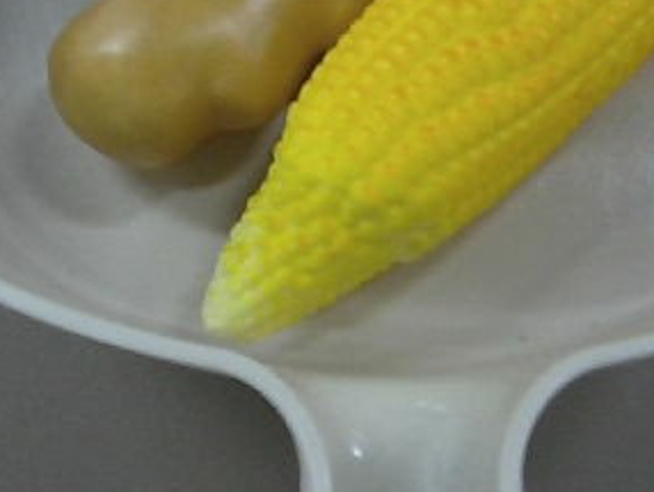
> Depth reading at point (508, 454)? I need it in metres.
0.156
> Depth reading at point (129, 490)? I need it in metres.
0.255
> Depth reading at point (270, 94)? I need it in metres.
0.220
